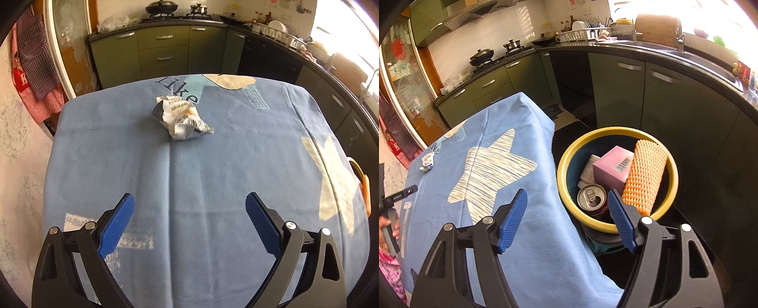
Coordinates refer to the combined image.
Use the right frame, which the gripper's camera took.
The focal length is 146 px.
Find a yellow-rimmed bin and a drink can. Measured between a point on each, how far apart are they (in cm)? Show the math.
Yellow-rimmed bin: pixel (617, 132), depth ~ 32.4 cm
Drink can: pixel (591, 195), depth ~ 26.2 cm
Offset in the image plane ~ 14.7 cm
Depth offset = 32.4 - 26.2 = 6.2 cm
Distance = sqrt(offset in the image plane**2 + depth offset**2) = sqrt(14.7**2 + 6.2**2) = 16.0 cm
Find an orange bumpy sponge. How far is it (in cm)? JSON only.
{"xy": [644, 175], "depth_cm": 20.6}
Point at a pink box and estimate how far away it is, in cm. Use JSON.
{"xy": [612, 167], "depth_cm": 25.6}
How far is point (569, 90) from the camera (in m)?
1.196
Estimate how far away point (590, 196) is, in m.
0.262
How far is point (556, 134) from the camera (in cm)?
140.7
